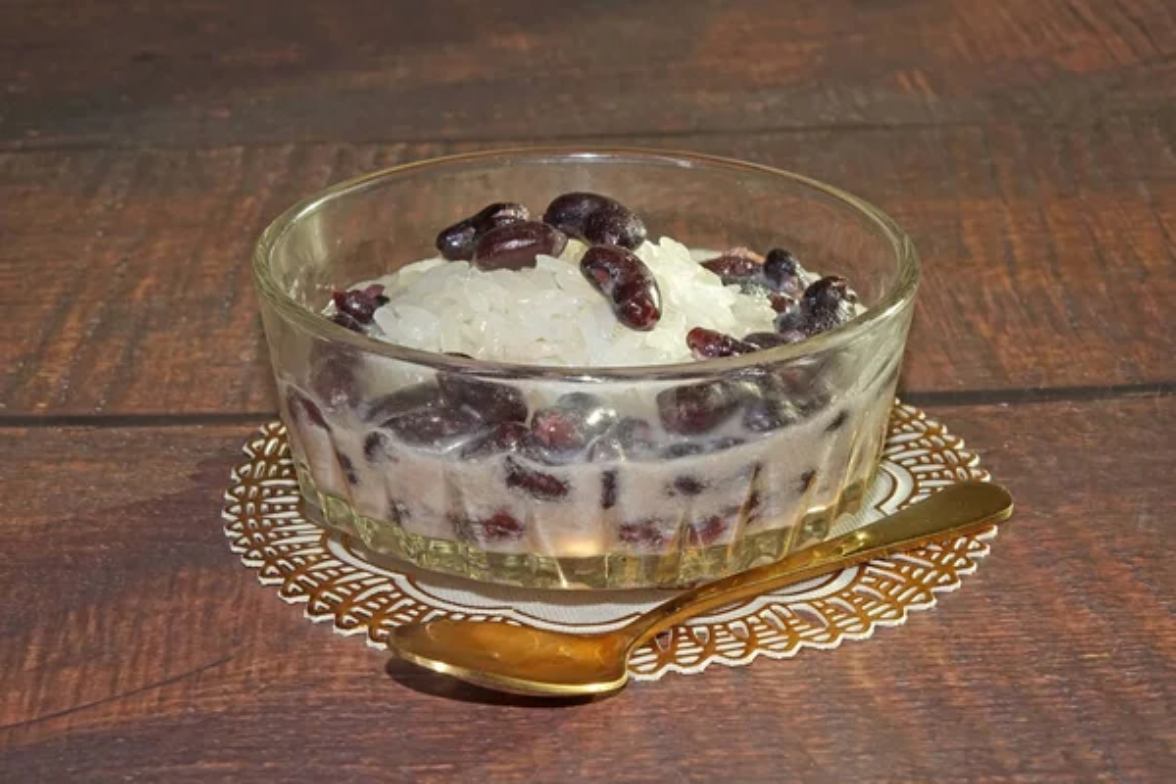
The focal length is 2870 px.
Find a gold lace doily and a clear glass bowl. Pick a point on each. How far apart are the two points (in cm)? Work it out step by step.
Gold lace doily: pixel (677, 651), depth: about 51.5 cm
Clear glass bowl: pixel (590, 490), depth: about 50.7 cm
Gap in the image plane: about 3.3 cm
Depth gap = 51.5 - 50.7 = 0.8 cm
Distance = sqrt(gap in the image plane^2 + depth gap^2) = sqrt(3.3^2 + 0.8^2) = 3.4 cm
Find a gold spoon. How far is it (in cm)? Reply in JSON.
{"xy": [612, 647], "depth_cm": 50.8}
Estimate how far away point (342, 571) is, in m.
0.544
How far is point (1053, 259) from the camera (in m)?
0.702
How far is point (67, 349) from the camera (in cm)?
64.7
